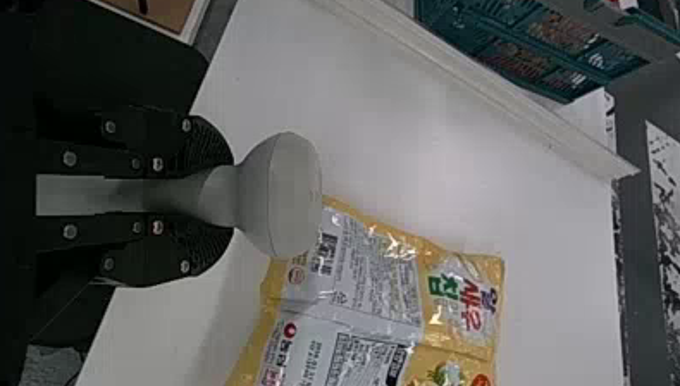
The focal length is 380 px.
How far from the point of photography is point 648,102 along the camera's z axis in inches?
93.04

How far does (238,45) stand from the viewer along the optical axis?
36.0 cm

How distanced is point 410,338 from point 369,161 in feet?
0.594

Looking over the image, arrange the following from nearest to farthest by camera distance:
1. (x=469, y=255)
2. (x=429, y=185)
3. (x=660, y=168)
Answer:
1. (x=469, y=255)
2. (x=429, y=185)
3. (x=660, y=168)

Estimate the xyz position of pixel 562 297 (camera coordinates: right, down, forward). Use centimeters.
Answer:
(28.3, 13.3, 46.7)

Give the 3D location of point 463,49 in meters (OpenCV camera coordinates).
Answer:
(0.159, -0.185, 0.475)

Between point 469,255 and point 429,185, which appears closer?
point 469,255

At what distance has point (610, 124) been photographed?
2.086 metres

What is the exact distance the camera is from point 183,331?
0.281 metres

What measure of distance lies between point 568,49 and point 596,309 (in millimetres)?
343

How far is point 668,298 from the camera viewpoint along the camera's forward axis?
1.914 m

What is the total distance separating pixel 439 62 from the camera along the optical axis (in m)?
0.452

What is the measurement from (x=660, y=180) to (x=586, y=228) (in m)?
2.290

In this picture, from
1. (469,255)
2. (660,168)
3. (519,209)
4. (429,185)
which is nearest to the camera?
(469,255)

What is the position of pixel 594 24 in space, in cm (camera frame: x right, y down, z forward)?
(28.8, -19.0, 41.3)

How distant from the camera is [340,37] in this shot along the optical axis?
416mm

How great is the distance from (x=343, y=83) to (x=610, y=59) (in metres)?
0.366

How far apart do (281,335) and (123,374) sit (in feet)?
0.365

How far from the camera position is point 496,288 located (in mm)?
358

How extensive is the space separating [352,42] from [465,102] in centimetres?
16.6

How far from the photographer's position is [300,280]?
27.9cm

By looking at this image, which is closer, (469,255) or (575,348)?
(469,255)

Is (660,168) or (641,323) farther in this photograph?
(660,168)
